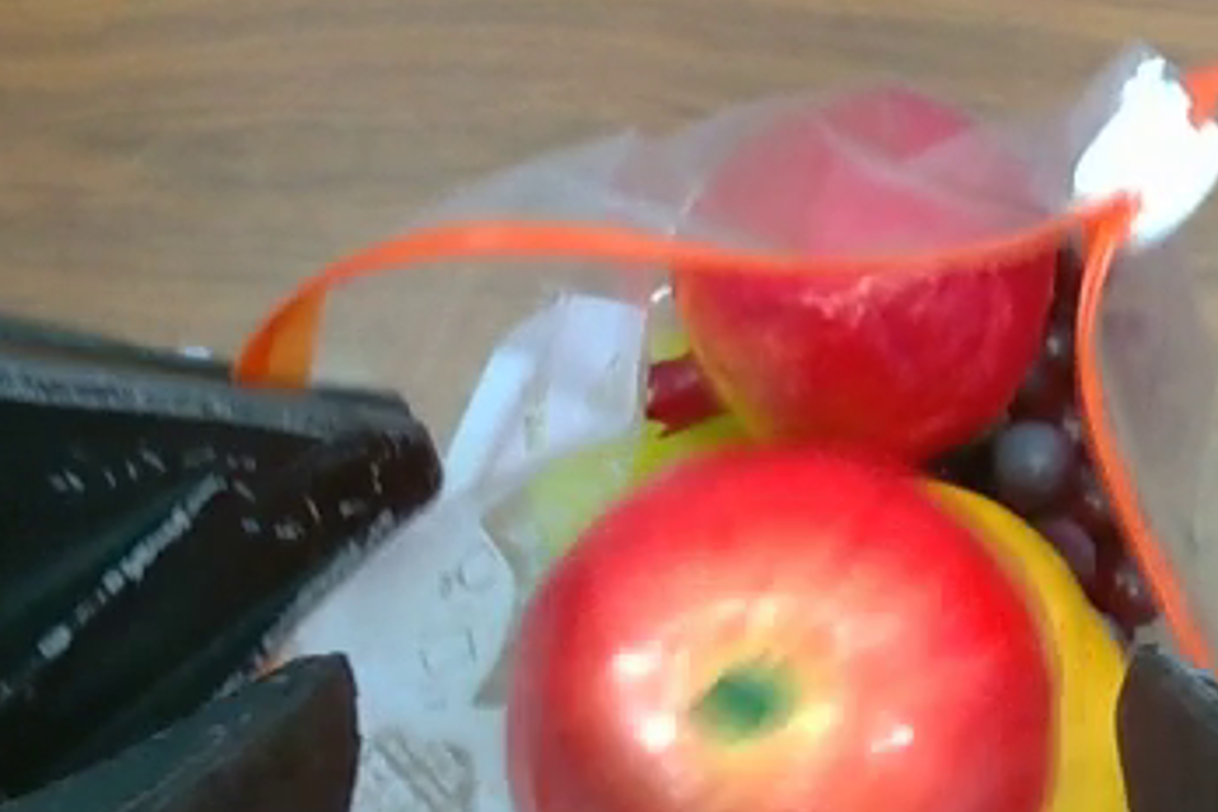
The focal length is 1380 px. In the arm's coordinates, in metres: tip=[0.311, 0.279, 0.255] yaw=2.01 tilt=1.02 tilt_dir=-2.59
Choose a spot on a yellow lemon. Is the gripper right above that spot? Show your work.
Yellow lemon: at (1086, 806)
Going straight down, the gripper lands at: (885, 696)
Error right in the picture ≈ 0.045 m
Error up in the picture ≈ -0.021 m
Picture right, in the arm's axes = (cos(yaw), sin(yaw)) = (cos(2.01), sin(2.01)) = (-0.425, 0.905)
Picture up, in the arm's axes = (-sin(yaw), cos(yaw)) = (-0.905, -0.425)
Move = error right * picture right + error up * picture up = 0.045 * (-0.425, 0.905) + (-0.021) * (-0.905, -0.425) = (0.000, 0.050) m
Target = tip + move = (0.311, 0.279) + (0.000, 0.050) = (0.311, 0.329) m
Length of the move = sqrt(0.000^2 + 0.050^2) = 0.050 m
Lined up (within 0.02 m)? 0.050 >= 0.02, so no
